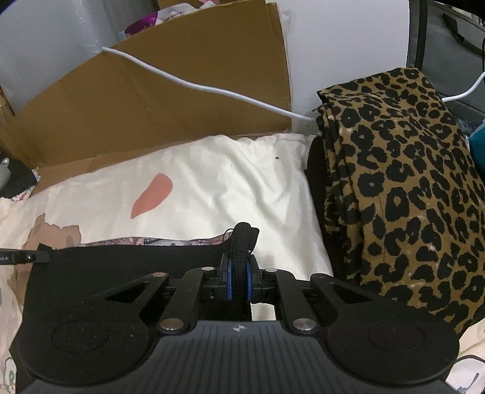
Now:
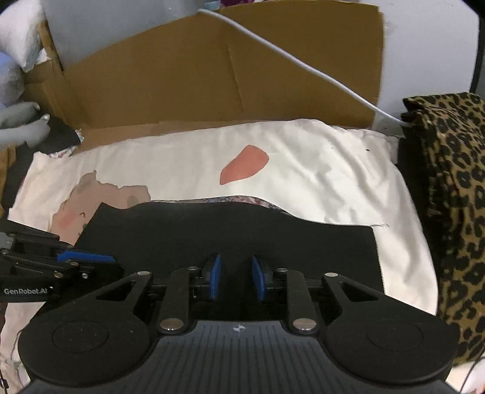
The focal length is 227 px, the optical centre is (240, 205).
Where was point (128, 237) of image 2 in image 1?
[54, 278]
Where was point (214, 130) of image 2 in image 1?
[135, 161]
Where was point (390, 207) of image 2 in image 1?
[289, 224]
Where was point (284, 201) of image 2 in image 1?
[179, 231]
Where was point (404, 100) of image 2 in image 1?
[318, 93]
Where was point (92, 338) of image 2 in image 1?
on the gripper
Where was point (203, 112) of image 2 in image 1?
[129, 142]
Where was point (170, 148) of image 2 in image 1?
[98, 185]
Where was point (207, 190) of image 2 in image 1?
[120, 226]
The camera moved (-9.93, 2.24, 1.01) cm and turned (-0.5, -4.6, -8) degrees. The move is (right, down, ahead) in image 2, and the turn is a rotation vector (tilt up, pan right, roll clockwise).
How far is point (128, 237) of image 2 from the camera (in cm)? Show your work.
In image 1: (54, 278)
Lens distortion: too large to triangulate
Depth by eye ≈ 18.2 cm
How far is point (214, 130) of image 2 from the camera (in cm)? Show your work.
In image 1: (135, 161)
Lens distortion: too large to triangulate
Depth by eye ≈ 36.3 cm
